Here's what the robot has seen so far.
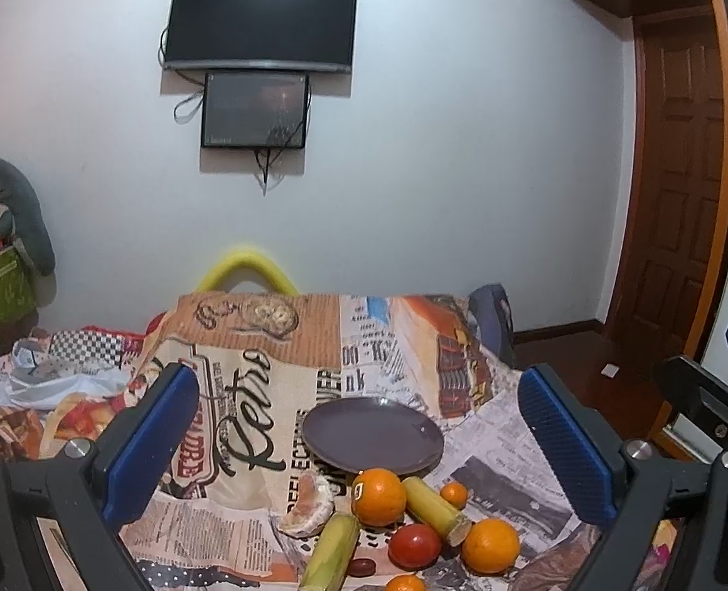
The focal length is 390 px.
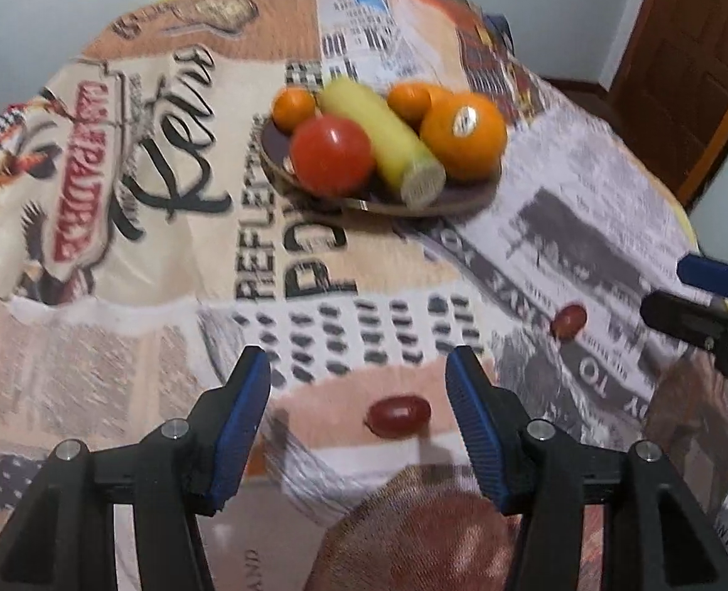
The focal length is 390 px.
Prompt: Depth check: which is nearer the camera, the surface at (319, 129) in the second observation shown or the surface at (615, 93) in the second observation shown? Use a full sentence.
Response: From the camera's viewpoint, the closer of the surface at (319, 129) in the second observation shown and the surface at (615, 93) in the second observation shown is the surface at (319, 129) in the second observation shown.

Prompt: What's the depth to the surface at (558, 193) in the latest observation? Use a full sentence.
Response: The distance between the lens and the surface at (558, 193) in the latest observation is 294 millimeters.

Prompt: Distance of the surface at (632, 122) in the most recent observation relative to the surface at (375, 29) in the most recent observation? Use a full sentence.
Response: In the real scene, the surface at (375, 29) in the most recent observation and the surface at (632, 122) in the most recent observation are separated by 1963 millimeters, point to point.

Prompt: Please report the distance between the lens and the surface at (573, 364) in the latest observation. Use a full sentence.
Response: Along the camera's viewing axis, the surface at (573, 364) in the latest observation is 208 millimeters out.

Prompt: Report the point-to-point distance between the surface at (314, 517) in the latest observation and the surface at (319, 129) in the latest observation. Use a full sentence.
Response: In the real scene, the surface at (314, 517) in the latest observation and the surface at (319, 129) in the latest observation are separated by 197 millimeters, point to point.

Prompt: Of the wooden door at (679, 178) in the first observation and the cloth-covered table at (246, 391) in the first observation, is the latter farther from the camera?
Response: no

